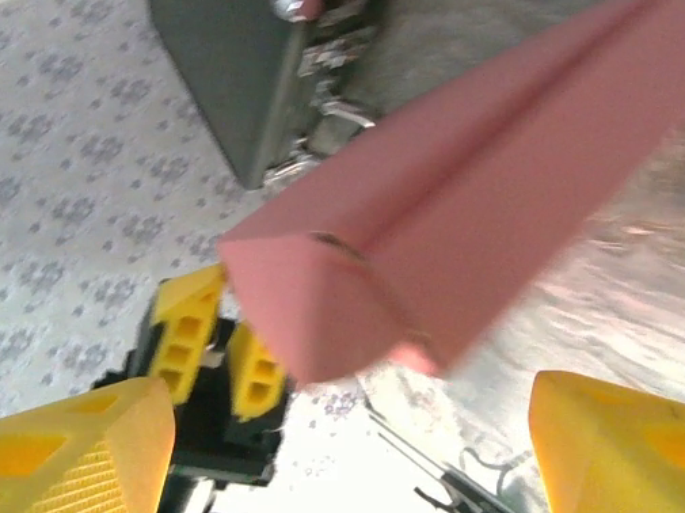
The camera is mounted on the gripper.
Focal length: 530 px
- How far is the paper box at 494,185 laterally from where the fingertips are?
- For the paper box at 494,185: 2.7 cm right.
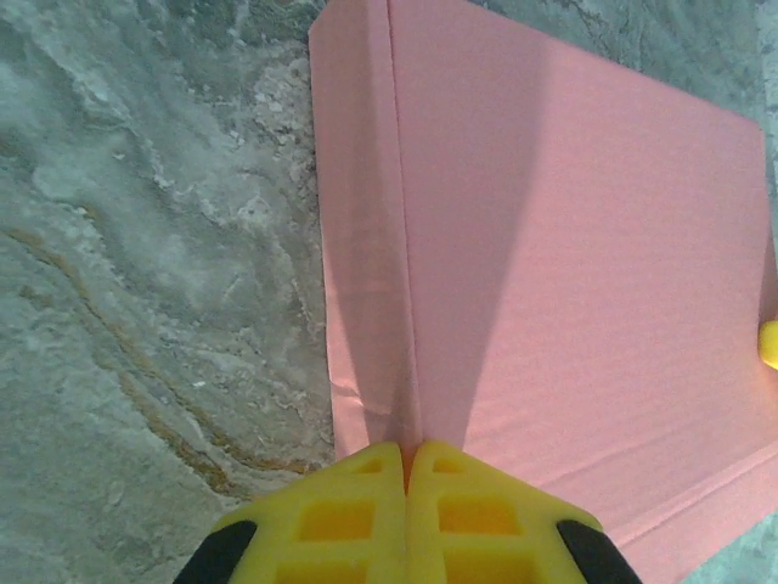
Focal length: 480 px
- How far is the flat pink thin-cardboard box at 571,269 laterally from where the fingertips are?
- For the flat pink thin-cardboard box at 571,269: 4.4 cm right.
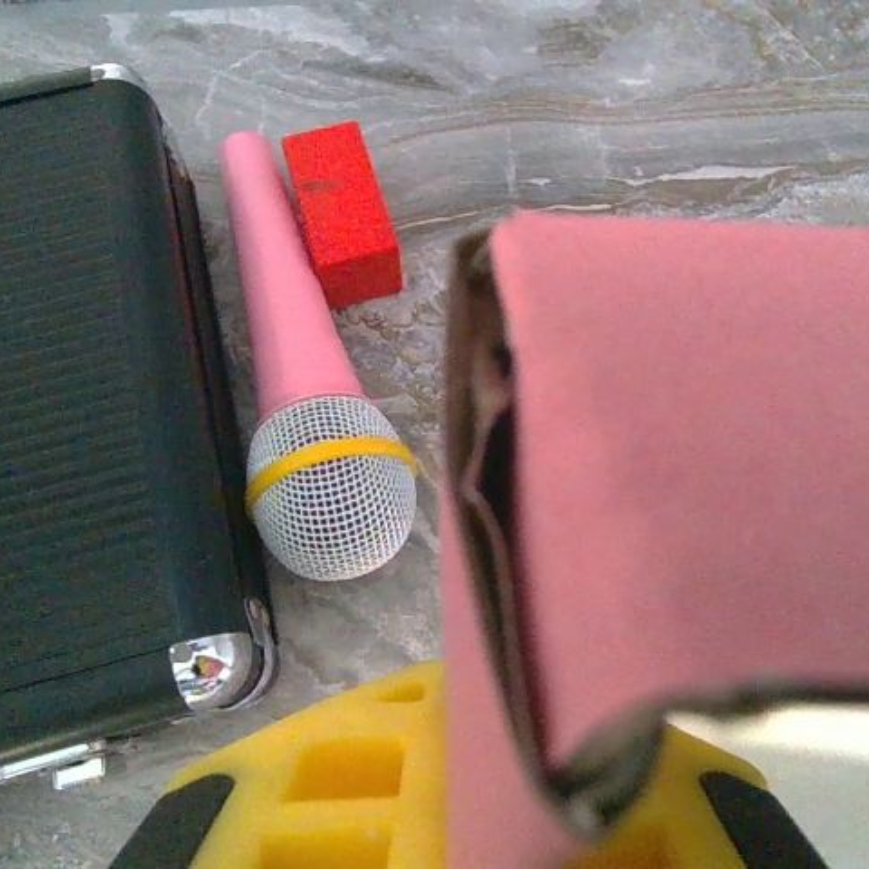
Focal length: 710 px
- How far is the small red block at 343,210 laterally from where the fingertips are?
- For the small red block at 343,210: 4.3 cm left.
